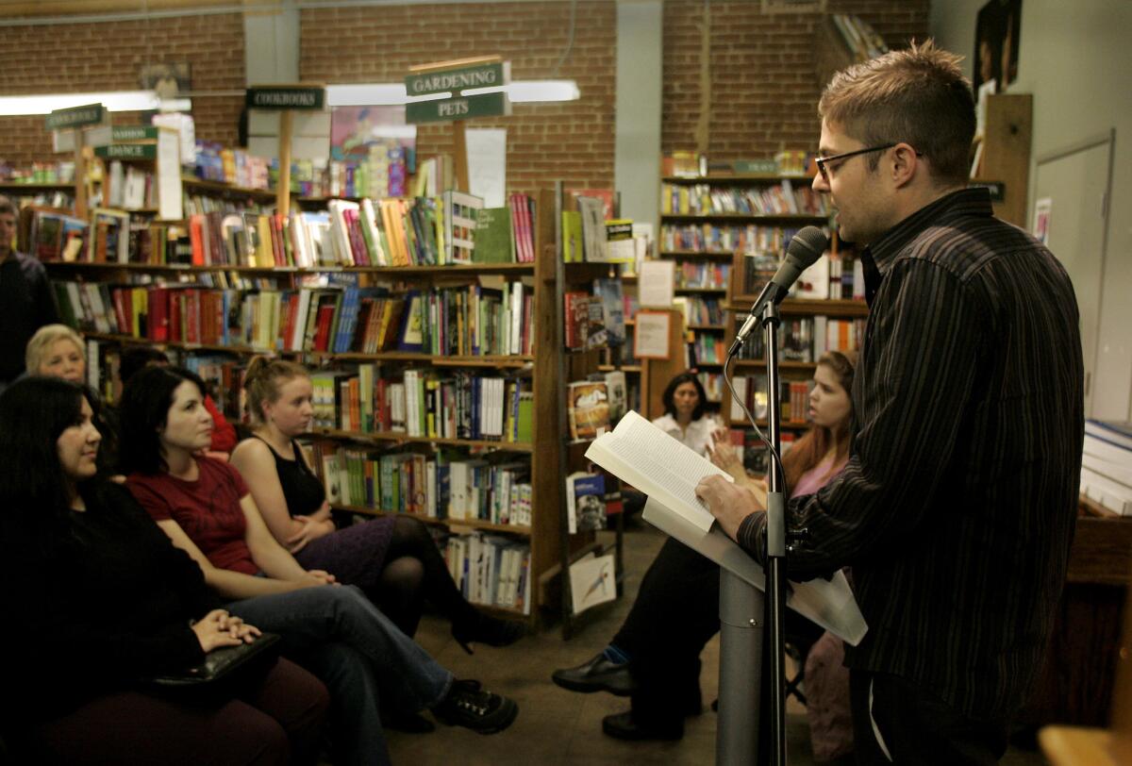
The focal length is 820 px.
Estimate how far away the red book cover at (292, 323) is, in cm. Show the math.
Endpoints: (299, 294), (286, 351)
Physical size ≈ 30.3 cm
Apparent size = √((299 − 286)² + (351 − 294)²) = 58 px
Distance from the camera = focal length × physical size ÷ apparent size = 820 × 30.3 ÷ 58 = 428.4 cm
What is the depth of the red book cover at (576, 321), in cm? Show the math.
Endpoints: (576, 292), (576, 349)
Physical size ≈ 25.4 cm
Apparent size = 349 − 292 = 57 px
Distance from the camera = focal length × physical size ÷ apparent size = 820 × 25.4 ÷ 57 = 365.4 cm
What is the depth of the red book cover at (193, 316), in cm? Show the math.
Endpoints: (192, 290), (193, 343)
Physical size ≈ 31.6 cm
Apparent size = √((193 − 192)² + (343 − 290)²) = 53 px
Distance from the camera = focal length × physical size ÷ apparent size = 820 × 31.6 ÷ 53 = 488.9 cm
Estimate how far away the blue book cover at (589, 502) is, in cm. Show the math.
Endpoints: (588, 474), (590, 531)
Physical size ≈ 25.6 cm
Apparent size = √((590 − 588)² + (531 − 474)²) = 57 px
Distance from the camera = focal length × physical size ÷ apparent size = 820 × 25.6 ÷ 57 = 368.3 cm
